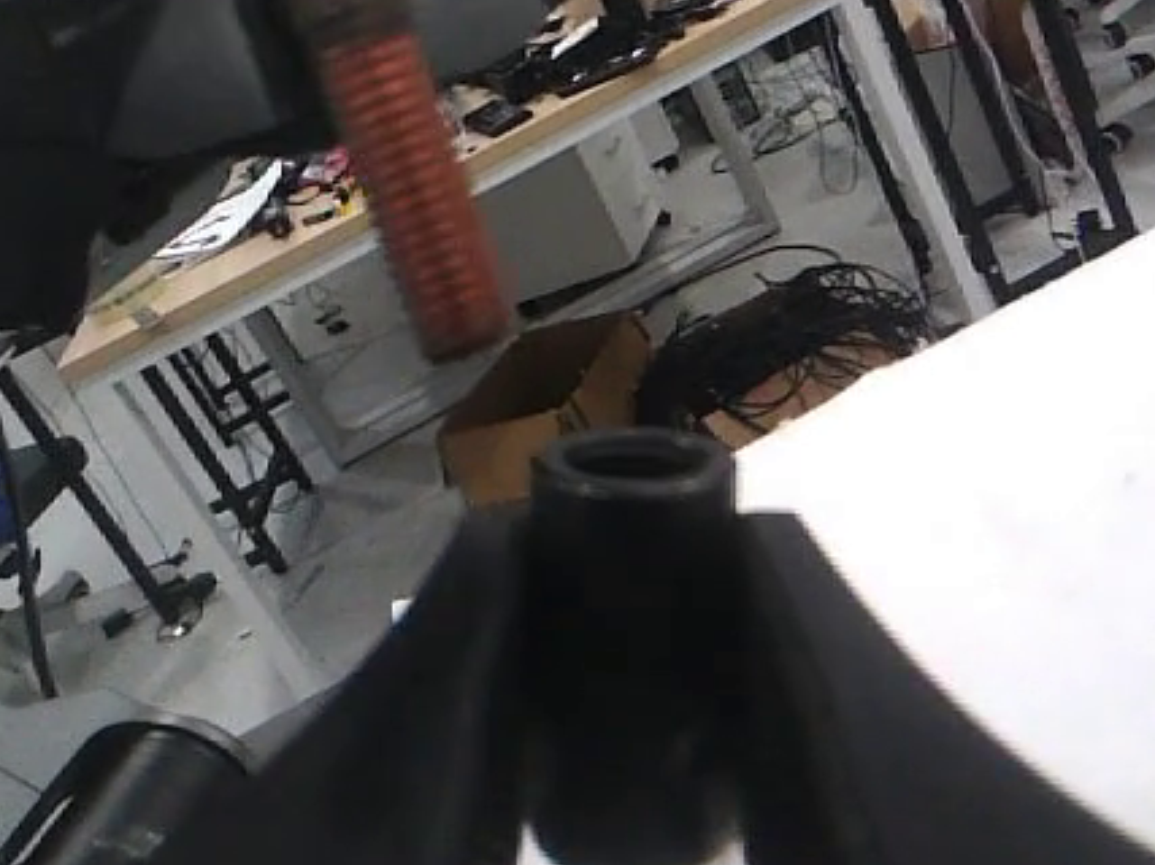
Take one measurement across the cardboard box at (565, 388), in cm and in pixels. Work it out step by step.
Real size: about 40.9 cm
Opposite edges: (445, 468), (645, 335)
Size in pixels = sqrt((645 - 445)^2 + (468 - 335)^2) = 240 px
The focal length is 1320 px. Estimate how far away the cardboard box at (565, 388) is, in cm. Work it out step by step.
Depth = focal length * real size / size in pixels = 1320 * 40.9 / 240 = 224.9 cm
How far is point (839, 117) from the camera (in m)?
3.501
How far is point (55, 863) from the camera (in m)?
0.406
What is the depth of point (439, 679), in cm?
8.7
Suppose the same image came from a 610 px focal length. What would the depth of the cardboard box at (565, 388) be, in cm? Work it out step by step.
Depth = focal length * real size / size in pixels = 610 * 40.9 / 240 = 104.0 cm
